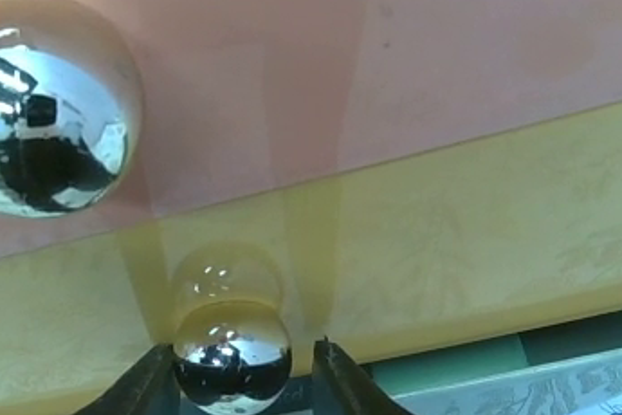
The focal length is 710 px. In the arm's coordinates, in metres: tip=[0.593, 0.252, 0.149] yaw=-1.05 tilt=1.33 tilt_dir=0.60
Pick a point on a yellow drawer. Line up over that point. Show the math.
Yellow drawer: at (539, 244)
Where the gripper would land: (244, 360)
Gap right in the picture ≈ 0.059 m
Gap up in the picture ≈ 0.013 m
Picture right, in the arm's axes = (cos(yaw), sin(yaw)) = (cos(-1.05), sin(-1.05)) = (0.498, -0.867)
Picture up, in the arm's axes = (-sin(yaw), cos(yaw)) = (0.867, 0.498)
Move = gap right × picture right + gap up × picture up = 0.059 × (0.498, -0.867) + 0.013 × (0.867, 0.498) = (0.041, -0.045) m
New position = tip + move = (0.593, 0.252) + (0.041, -0.045) = (0.634, 0.207) m
Distance to move = √(0.041² + (-0.045)²) = 0.061 m
Lined up to begin with (within 0.02 m)? 0.061 ≥ 0.02, so no
